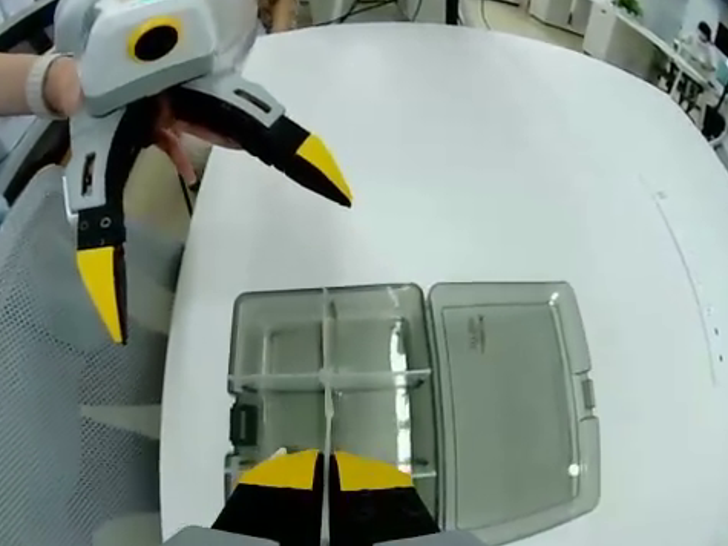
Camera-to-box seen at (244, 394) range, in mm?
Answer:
170
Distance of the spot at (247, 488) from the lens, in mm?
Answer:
68
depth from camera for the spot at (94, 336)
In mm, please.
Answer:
197
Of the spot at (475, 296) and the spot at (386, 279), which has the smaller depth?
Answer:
spot at (475, 296)
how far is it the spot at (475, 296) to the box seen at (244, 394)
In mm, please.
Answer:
155
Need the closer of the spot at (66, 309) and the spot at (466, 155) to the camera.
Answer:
spot at (66, 309)
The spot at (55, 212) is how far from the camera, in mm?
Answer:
158
